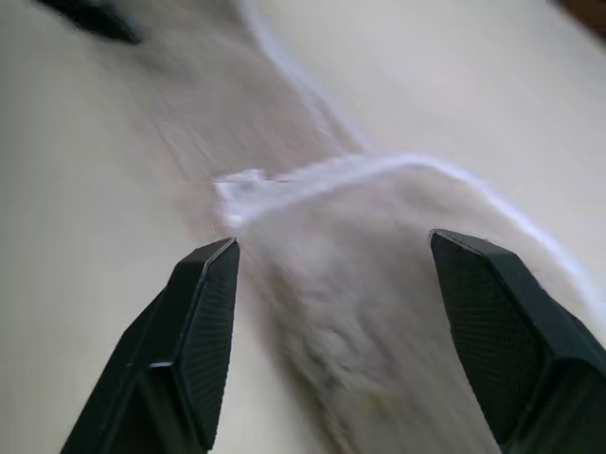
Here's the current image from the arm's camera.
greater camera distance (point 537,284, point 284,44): Point 284,44.
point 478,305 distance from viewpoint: 8 cm.
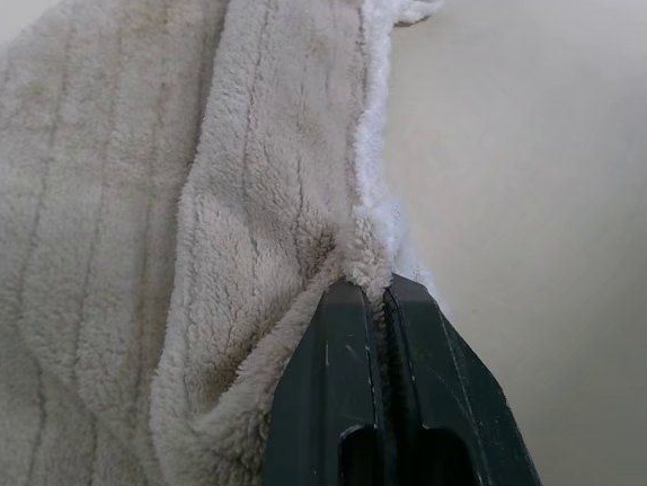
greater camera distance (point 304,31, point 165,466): Point 304,31.
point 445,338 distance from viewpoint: 7 cm.
